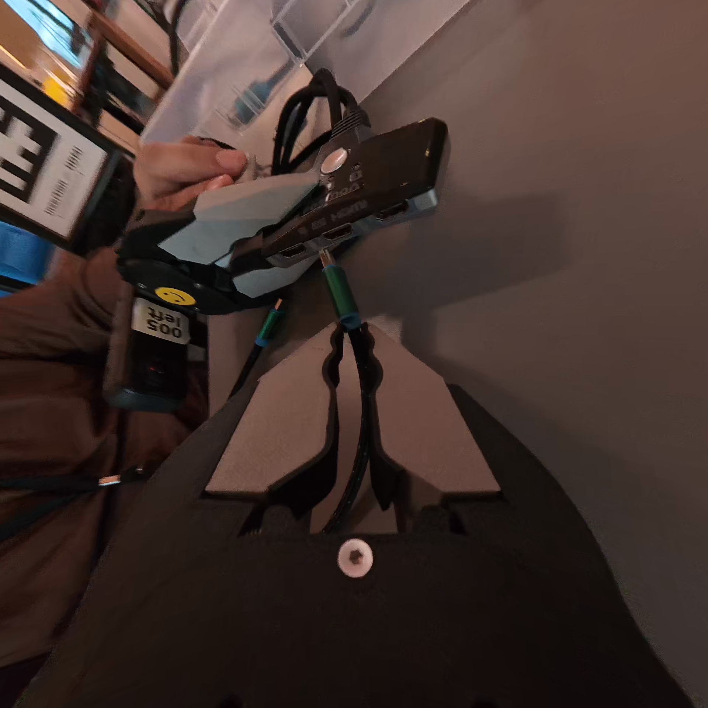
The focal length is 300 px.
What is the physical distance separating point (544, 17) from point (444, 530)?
0.855 ft

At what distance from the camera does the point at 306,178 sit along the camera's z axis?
0.136m

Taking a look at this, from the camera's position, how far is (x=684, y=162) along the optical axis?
11.5 centimetres

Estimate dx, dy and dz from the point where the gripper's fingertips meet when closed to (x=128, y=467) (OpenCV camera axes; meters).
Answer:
(-0.261, 0.145, 0.191)

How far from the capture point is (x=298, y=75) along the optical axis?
0.218m

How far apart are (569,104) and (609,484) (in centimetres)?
17.4

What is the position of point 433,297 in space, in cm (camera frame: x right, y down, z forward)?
(4.4, -3.2, 16.6)

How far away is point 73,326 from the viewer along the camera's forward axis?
377 mm

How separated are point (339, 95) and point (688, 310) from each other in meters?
0.195

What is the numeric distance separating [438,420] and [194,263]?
18.9cm

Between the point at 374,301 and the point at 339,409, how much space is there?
0.072m

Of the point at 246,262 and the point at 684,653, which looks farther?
the point at 246,262

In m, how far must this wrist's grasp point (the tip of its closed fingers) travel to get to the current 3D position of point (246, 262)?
0.090

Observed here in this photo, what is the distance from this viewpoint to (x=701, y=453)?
0.095m

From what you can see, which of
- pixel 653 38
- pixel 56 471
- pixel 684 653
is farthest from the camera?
pixel 56 471

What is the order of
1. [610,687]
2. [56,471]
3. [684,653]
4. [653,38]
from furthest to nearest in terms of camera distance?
1. [56,471]
2. [653,38]
3. [684,653]
4. [610,687]

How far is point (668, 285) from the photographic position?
0.109m

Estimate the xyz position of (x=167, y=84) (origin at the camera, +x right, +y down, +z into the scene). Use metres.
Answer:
(-2.391, -3.454, 3.803)

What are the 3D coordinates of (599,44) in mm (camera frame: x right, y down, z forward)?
(119, -150, 144)

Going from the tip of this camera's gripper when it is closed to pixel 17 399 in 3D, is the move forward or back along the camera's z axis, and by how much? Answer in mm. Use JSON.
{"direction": "forward", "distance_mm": 178}

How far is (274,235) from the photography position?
15.0 centimetres

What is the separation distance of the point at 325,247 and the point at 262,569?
13.3 centimetres

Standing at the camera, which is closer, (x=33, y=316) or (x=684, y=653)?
(x=684, y=653)

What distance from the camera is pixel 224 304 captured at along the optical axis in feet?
0.749

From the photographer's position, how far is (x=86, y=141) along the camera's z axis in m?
0.572

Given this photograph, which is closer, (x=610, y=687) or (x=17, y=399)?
(x=610, y=687)

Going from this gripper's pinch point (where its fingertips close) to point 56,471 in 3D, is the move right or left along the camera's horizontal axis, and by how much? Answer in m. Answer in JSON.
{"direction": "left", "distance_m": 0.328}
